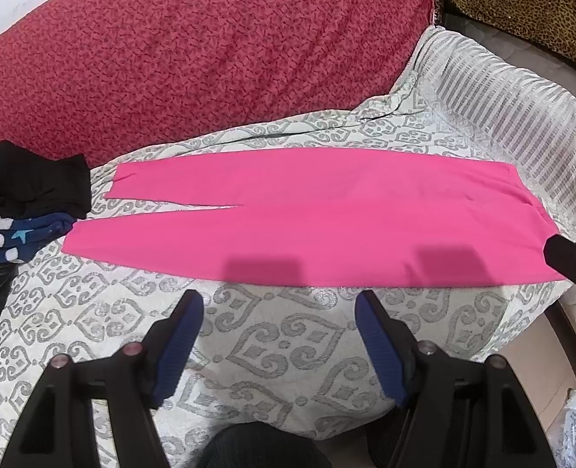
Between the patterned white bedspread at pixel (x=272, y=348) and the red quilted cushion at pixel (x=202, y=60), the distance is 51.2 cm.
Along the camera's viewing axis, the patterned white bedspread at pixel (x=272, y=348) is 25.3 cm out.
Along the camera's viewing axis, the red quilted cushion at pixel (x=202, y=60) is 42.9 cm out.
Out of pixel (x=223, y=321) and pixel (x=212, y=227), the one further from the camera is pixel (x=212, y=227).
